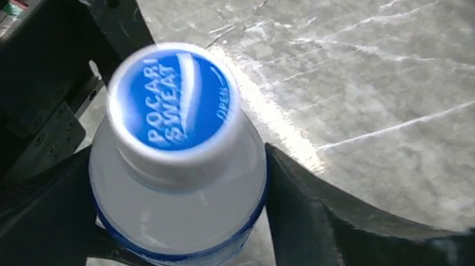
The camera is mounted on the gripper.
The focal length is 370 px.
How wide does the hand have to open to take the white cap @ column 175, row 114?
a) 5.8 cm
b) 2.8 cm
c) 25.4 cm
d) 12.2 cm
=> b)
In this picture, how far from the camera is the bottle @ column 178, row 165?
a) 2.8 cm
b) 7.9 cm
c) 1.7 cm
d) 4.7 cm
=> b)
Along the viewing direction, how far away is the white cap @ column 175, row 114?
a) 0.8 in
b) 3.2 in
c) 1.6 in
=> b)
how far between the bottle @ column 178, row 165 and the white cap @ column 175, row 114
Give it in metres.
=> 0.011 m.
